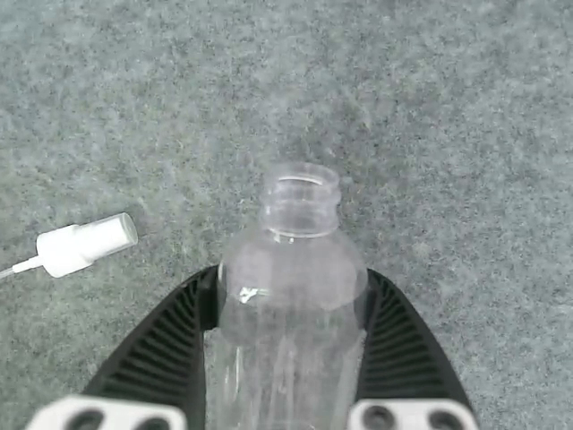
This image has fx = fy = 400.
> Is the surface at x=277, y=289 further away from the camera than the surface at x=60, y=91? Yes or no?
no
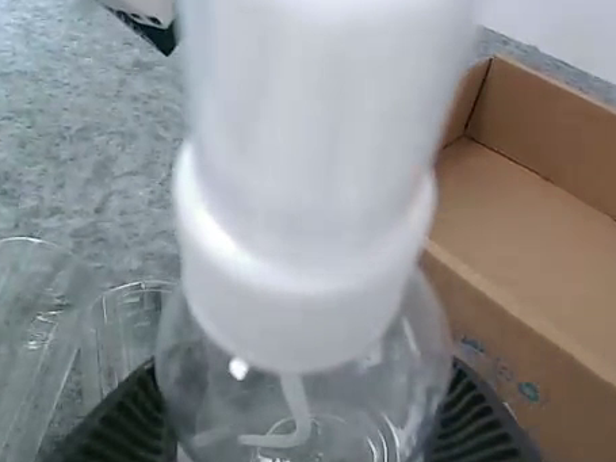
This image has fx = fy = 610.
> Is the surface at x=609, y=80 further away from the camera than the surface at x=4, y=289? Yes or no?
yes
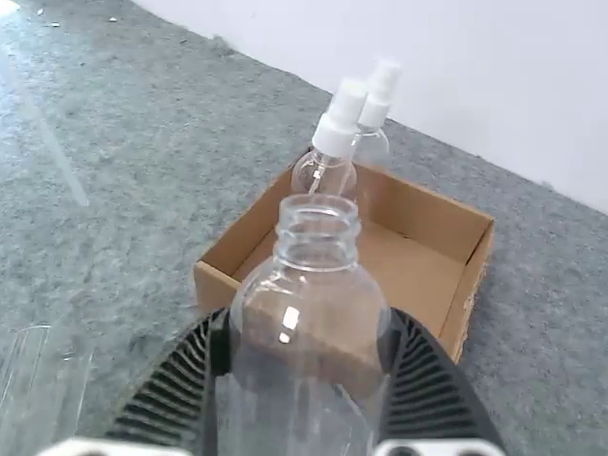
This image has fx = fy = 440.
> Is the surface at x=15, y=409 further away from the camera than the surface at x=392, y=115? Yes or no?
no
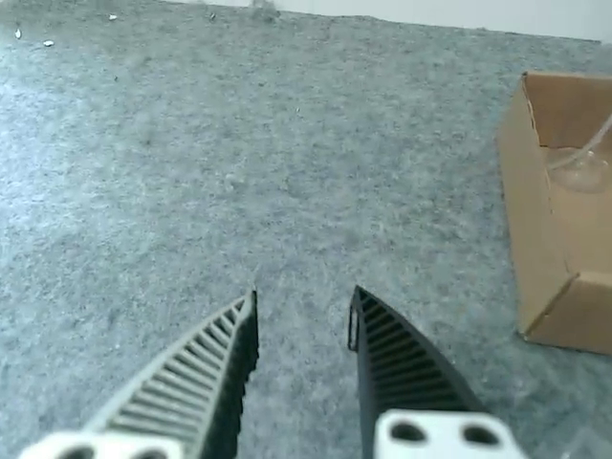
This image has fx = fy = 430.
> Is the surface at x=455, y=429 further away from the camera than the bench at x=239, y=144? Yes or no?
no
